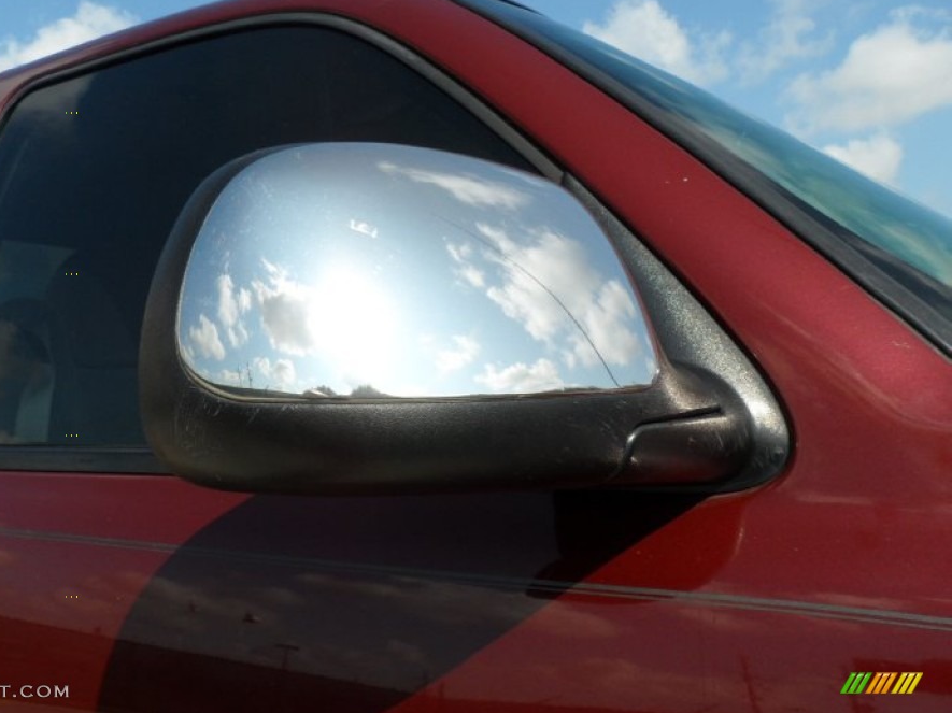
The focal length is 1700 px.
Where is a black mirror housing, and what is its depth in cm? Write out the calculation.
Location: (409, 427)
Edges: (150, 308), (783, 448)
Span in pixels = √((783 − 150)² + (448 − 308)²) = 648 px
Real span ≈ 31.2 cm
Distance = focal length × real span / span in pixels = 1700 × 31.2 / 648 = 81.9 cm
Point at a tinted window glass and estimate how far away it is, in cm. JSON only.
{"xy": [123, 211], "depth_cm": 133.4}
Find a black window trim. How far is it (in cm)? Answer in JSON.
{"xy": [139, 452], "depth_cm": 113.2}
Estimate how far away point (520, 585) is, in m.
0.898
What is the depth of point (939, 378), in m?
0.858
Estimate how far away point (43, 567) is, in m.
1.109
